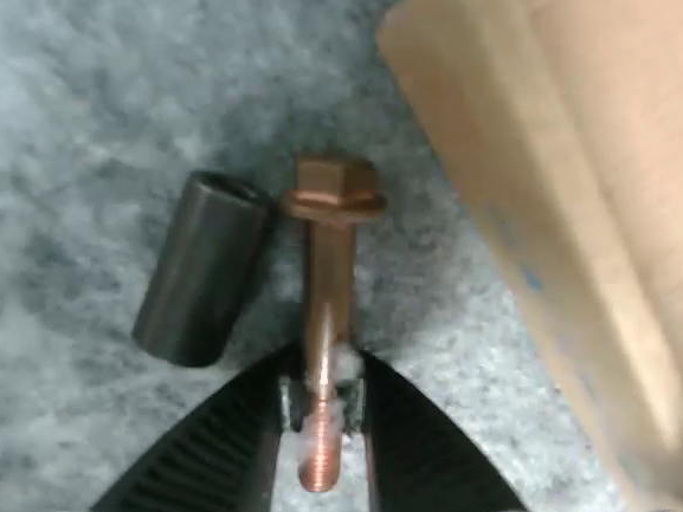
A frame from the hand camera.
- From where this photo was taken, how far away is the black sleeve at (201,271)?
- 9.4 centimetres
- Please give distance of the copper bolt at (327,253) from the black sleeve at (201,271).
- 2.3 centimetres
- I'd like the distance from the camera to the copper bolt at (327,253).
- 10.2 centimetres
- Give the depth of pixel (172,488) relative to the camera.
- 7.8 centimetres
